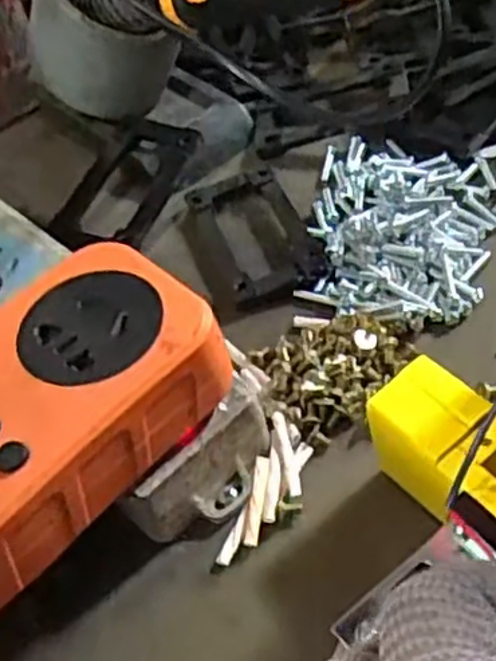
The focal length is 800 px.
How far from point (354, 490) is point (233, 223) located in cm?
14.2

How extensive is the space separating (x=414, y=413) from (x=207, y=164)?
191 mm

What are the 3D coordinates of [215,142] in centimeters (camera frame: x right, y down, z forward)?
(-1.3, -8.6, 38.8)

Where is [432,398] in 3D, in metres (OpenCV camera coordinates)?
(0.056, 0.021, 0.236)

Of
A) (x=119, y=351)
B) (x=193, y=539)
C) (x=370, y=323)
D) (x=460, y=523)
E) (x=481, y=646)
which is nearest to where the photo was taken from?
(x=481, y=646)

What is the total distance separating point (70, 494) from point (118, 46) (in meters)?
0.217

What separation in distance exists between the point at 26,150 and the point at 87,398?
9.31 inches

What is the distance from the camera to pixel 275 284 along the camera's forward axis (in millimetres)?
325

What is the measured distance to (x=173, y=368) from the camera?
0.227 metres

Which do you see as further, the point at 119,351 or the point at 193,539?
the point at 193,539

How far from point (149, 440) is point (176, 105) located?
223 mm

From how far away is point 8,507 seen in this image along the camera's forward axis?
207mm

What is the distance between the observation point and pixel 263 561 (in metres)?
0.252

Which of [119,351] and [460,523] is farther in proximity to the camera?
[119,351]

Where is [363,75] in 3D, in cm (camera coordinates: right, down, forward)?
(5.7, -12.1, 39.4)

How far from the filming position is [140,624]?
250 millimetres

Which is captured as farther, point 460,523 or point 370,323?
point 370,323

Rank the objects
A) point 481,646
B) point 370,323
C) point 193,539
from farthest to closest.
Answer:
point 370,323 → point 193,539 → point 481,646

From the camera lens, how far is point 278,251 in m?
0.342

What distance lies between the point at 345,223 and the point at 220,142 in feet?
0.276

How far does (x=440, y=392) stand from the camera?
0.776 feet

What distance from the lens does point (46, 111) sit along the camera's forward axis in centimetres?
43.2

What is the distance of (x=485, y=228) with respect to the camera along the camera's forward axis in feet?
1.098
